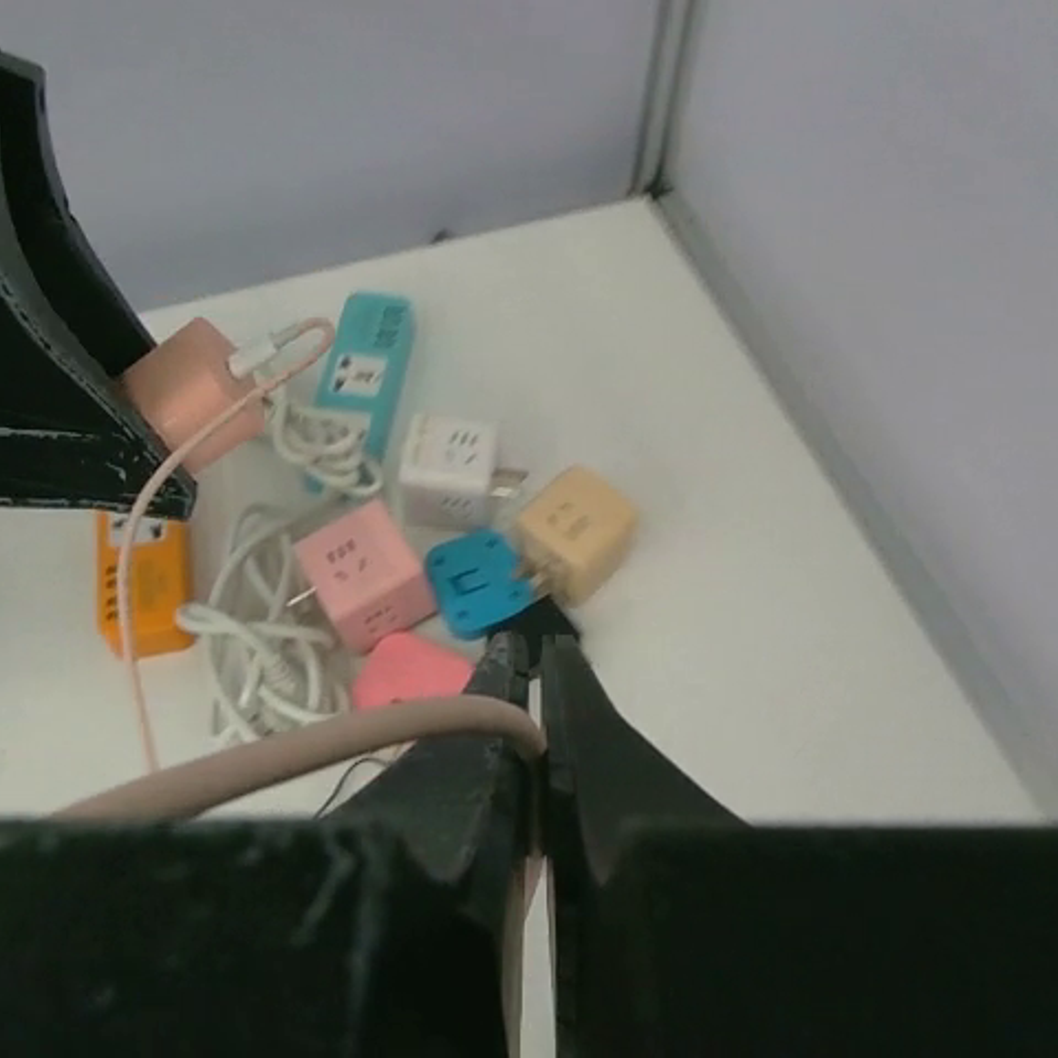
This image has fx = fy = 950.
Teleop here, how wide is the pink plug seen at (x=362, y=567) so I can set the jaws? 57 mm
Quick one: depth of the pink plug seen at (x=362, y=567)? 529 mm
